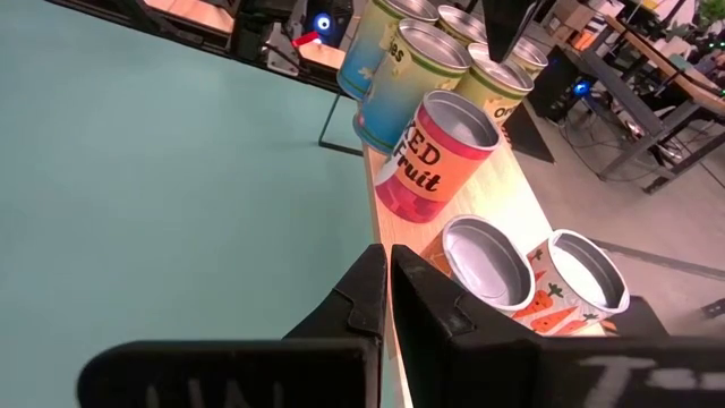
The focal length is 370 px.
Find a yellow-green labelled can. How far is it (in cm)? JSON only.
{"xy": [494, 85], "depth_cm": 29.8}
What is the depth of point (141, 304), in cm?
31.4
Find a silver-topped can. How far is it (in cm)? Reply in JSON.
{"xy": [426, 62], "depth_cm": 27.7}
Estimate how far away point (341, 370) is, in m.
0.03
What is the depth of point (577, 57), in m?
3.06
